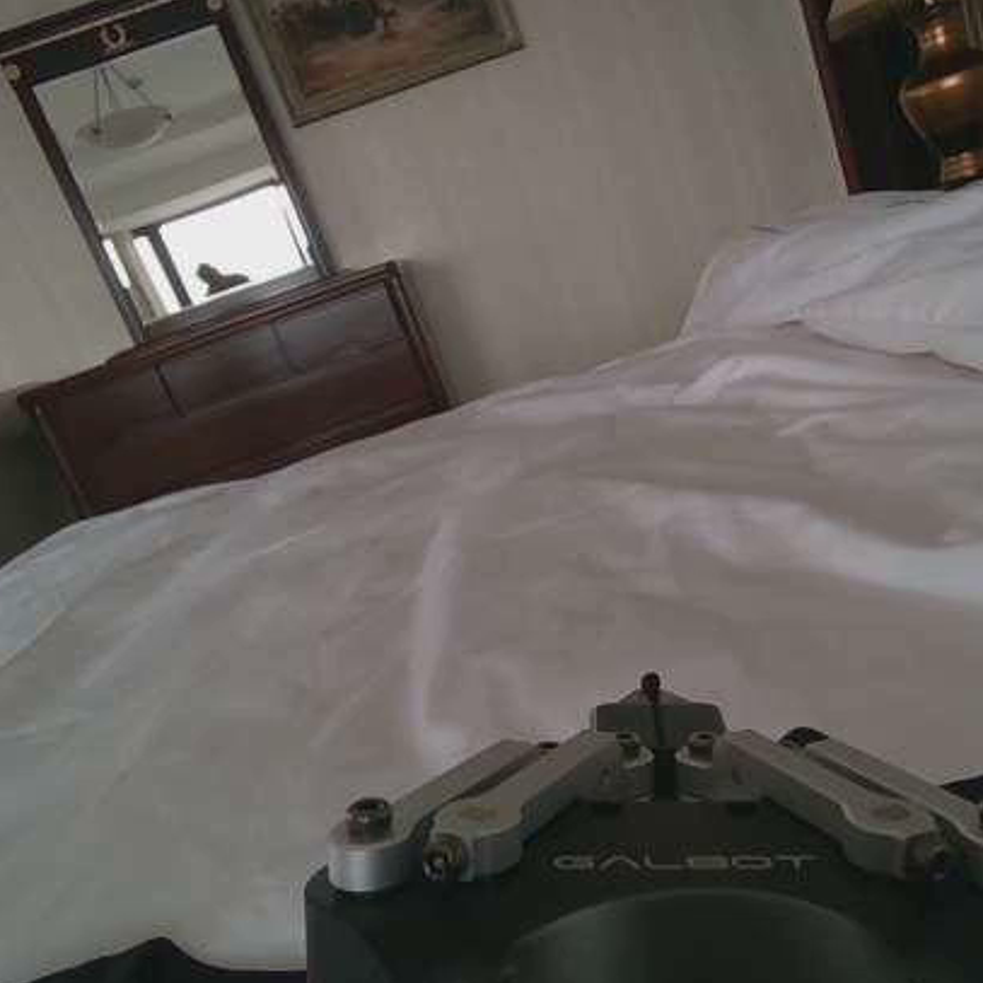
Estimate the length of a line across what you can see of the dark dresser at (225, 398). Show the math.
Actual size ≈ 113.5 cm
Edge pixels: (56, 457), (421, 331)
Apparent size = √((421 − 56)² + (457 − 331)²) = 386 px
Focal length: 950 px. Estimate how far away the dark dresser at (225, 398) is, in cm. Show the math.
Depth = focal length × actual size ÷ apparent size = 950 × 113.5 ÷ 386 = 279.3 cm
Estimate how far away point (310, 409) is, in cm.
284.2
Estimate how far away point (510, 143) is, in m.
3.184
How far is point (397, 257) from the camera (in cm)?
322.1
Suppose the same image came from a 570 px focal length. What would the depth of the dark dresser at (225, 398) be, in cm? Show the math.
Depth = focal length × actual size ÷ apparent size = 570 × 113.5 ÷ 386 = 167.6 cm
